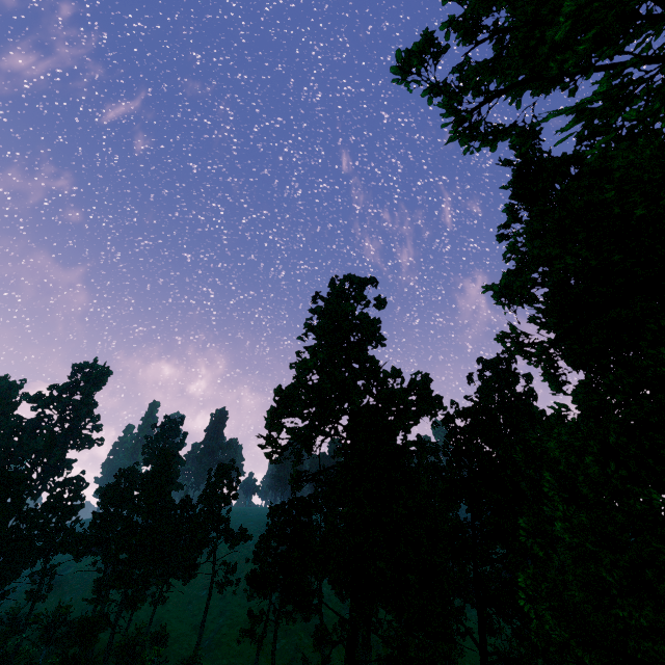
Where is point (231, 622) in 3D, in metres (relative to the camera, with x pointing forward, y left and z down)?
(65.00, 19.80, 56.77)

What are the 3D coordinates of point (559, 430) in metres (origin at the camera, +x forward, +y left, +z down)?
(9.24, -6.31, 2.73)

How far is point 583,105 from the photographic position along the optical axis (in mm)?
4793

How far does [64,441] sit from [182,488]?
32.7m

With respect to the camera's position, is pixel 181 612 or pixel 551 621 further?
pixel 181 612

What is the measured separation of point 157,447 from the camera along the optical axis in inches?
2955

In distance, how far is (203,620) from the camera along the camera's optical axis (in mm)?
51906

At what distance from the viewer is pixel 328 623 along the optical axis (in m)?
65.1

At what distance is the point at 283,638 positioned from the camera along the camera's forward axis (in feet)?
197

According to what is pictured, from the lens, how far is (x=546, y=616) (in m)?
6.69

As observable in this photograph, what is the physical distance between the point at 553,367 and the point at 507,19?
48.0 feet

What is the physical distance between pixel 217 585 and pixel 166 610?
30426 mm

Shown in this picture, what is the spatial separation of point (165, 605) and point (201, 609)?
25.6ft

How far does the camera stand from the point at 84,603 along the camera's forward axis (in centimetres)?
7356

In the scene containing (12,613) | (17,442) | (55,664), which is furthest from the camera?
(17,442)

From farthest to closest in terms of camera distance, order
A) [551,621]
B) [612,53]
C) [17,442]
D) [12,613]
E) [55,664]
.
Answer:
[17,442] → [12,613] → [55,664] → [551,621] → [612,53]

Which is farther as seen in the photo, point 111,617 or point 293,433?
point 111,617

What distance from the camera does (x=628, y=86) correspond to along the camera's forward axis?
768cm

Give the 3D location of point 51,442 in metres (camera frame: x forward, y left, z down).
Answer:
(72.81, 61.55, 24.01)

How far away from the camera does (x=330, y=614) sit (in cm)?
6806

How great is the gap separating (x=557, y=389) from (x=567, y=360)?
104cm

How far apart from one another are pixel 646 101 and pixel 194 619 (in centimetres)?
9478

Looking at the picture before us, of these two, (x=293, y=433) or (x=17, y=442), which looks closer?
(x=293, y=433)
